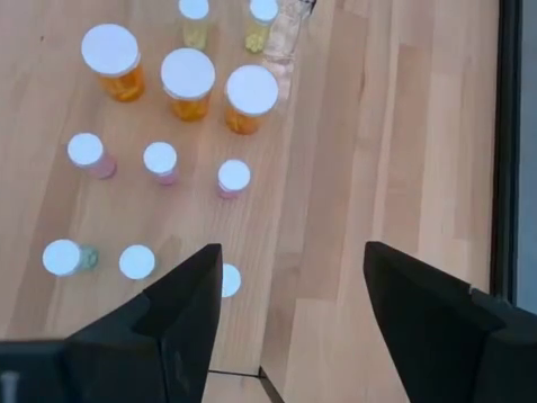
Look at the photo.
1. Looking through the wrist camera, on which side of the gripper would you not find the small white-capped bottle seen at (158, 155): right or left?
right
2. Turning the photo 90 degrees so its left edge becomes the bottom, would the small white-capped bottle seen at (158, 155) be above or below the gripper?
below
